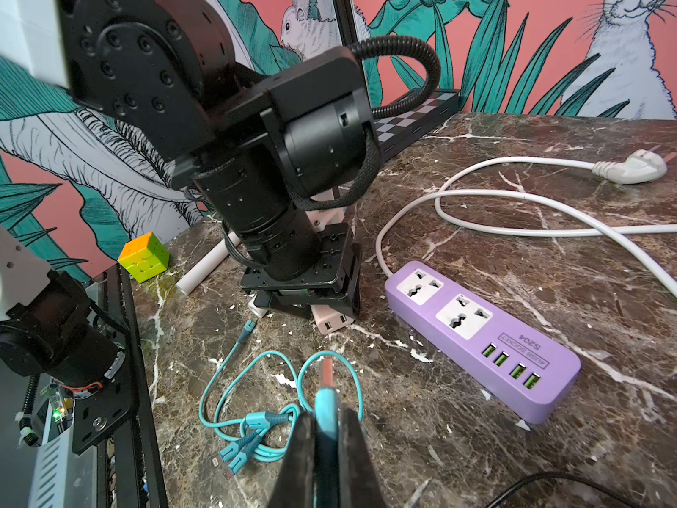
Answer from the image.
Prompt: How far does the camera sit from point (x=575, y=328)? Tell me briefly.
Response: From the viewpoint of this photo, point (x=575, y=328) is 252 mm away.

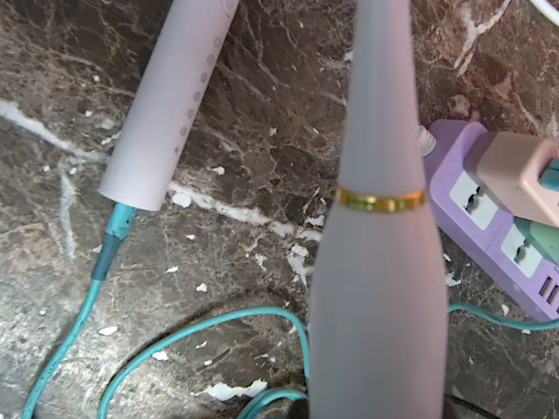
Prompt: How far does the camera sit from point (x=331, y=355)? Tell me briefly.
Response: From the viewpoint of this photo, point (x=331, y=355) is 65 mm away.

